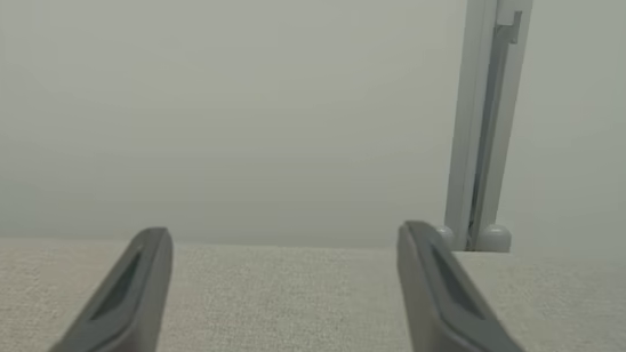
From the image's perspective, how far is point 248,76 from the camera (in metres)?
0.674

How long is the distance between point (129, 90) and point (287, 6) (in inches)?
8.65

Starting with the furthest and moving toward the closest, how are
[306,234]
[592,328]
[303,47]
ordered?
[306,234]
[303,47]
[592,328]

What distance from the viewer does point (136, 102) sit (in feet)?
2.271

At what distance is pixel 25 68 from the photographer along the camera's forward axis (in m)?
0.681

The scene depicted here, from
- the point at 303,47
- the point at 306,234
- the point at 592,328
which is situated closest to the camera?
the point at 592,328

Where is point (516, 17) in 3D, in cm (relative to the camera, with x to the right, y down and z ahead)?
(22.2, -17.4, 64.0)

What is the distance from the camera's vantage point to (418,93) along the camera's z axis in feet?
2.213

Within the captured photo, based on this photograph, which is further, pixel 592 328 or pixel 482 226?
pixel 482 226

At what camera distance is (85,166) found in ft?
2.394

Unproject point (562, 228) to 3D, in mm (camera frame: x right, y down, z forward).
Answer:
(315, 67, 736)

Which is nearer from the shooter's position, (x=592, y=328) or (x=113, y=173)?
(x=592, y=328)

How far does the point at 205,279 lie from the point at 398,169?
38.8 centimetres

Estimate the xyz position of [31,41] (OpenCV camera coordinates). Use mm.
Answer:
(-344, -164, 669)

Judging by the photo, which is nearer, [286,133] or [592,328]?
[592,328]

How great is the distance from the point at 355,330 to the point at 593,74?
486 millimetres

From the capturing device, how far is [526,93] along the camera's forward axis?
670 mm

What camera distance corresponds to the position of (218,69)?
0.672 metres

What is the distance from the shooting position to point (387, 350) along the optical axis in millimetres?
312

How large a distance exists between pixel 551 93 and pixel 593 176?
12.3 centimetres

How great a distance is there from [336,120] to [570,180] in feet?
0.970

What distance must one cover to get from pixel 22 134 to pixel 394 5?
495 millimetres

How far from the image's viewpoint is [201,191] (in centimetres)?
73.5
